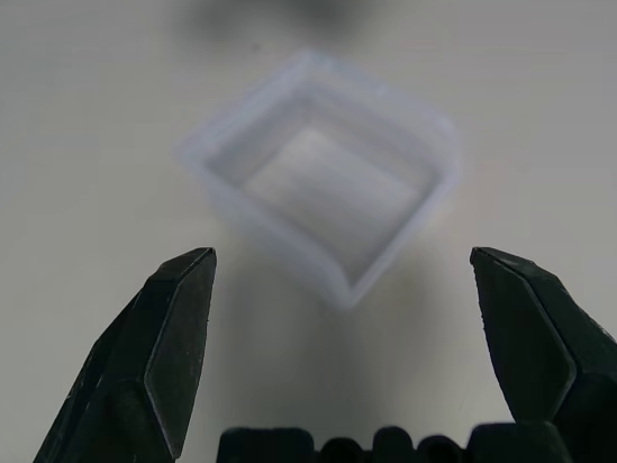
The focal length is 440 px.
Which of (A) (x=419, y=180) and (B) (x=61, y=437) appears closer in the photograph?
(B) (x=61, y=437)

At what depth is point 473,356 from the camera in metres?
0.195

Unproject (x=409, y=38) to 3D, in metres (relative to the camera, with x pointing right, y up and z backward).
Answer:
(0.077, 0.148, -0.339)

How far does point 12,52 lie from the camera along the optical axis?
1.083 ft

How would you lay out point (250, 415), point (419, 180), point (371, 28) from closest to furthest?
point (250, 415)
point (419, 180)
point (371, 28)

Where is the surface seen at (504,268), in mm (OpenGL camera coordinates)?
(47, -9, -106)

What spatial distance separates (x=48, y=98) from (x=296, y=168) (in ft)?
0.600

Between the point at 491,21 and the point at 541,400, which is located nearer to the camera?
the point at 541,400

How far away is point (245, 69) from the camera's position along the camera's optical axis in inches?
12.50

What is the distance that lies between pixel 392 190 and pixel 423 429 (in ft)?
0.417

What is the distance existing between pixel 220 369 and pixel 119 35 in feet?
0.938

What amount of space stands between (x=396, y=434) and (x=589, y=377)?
37mm

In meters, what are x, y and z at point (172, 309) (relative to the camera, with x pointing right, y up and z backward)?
(-0.028, -0.016, -0.090)

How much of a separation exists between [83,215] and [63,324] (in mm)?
65

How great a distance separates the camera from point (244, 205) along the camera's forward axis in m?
0.245

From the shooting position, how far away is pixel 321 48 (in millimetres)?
331

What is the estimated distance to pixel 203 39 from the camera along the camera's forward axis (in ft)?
1.118

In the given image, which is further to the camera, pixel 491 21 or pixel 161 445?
pixel 491 21

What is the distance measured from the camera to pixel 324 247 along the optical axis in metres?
0.228

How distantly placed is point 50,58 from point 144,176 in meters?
0.154

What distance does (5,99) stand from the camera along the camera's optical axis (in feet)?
0.974

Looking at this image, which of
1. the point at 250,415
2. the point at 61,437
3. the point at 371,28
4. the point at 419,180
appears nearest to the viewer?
the point at 61,437

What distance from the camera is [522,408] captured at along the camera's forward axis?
9.4cm
